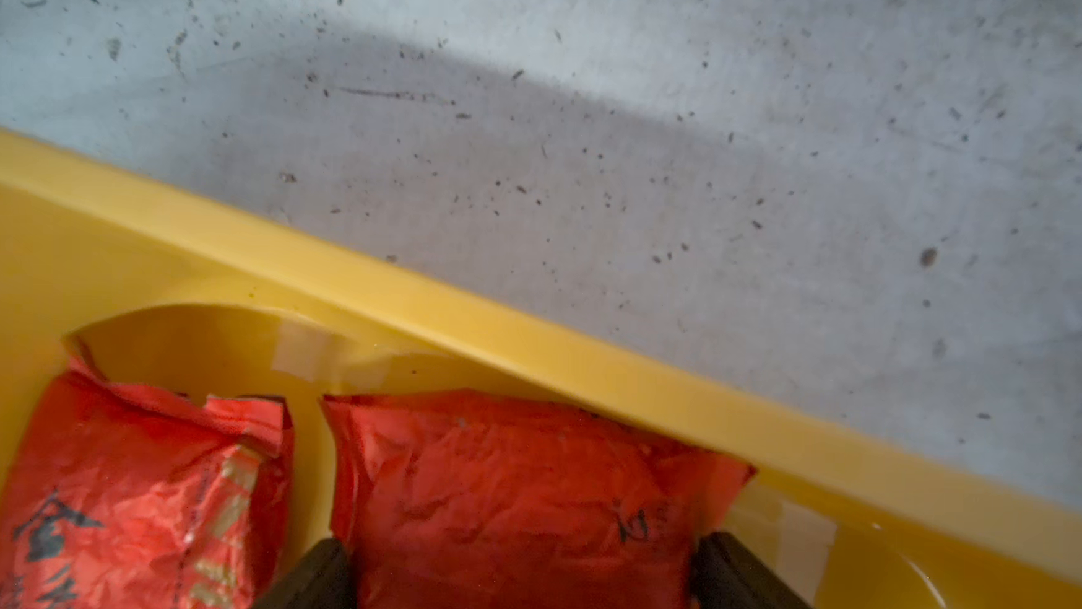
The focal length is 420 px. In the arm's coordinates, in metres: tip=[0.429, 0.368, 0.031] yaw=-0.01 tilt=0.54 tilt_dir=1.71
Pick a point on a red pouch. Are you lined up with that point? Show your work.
Red pouch: pixel (522, 518)
Spot straight below the gripper: (523, 558)
Error right in the image ≈ 0.001 m
Error up in the image ≈ 0.015 m
Image right, in the arm's axes = (cos(yaw), sin(yaw)) = (cos(-0.01), sin(-0.01)) = (1.000, -0.010)
Image up, in the arm's axes = (-sin(yaw), cos(yaw)) = (0.010, 1.000)
Move = error right · image right + error up · image up = 0.001 · (1.000, -0.010) + 0.015 · (0.010, 1.000) = (0.001, 0.015) m
Target = tip + move = (0.429, 0.368) + (0.001, 0.015) = (0.430, 0.383) m
Distance to move = √(0.001² + 0.015²) = 0.015 m
Lined up (within 0.02 m)? 0.015 < 0.02, so yes
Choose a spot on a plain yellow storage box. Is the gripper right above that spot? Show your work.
Plain yellow storage box: pixel (282, 319)
Spot straight below the gripper: (523, 558)
Error right in the image ≈ -0.064 m
Error up in the image ≈ 0.051 m
Image right, in the arm's axes = (cos(yaw), sin(yaw)) = (cos(-0.01), sin(-0.01)) = (1.000, -0.010)
Image up, in the arm's axes = (-sin(yaw), cos(yaw)) = (0.010, 1.000)
Move = error right · image right + error up · image up = -0.064 · (1.000, -0.010) + 0.051 · (0.010, 1.000) = (-0.063, 0.052) m
Target = tip + move = (0.429, 0.368) + (-0.063, 0.052) = (0.366, 0.420) m
Distance to move = √((-0.063)² + 0.052²) = 0.082 m
Lined up (within 0.02 m)? 0.082 ≥ 0.02, so no
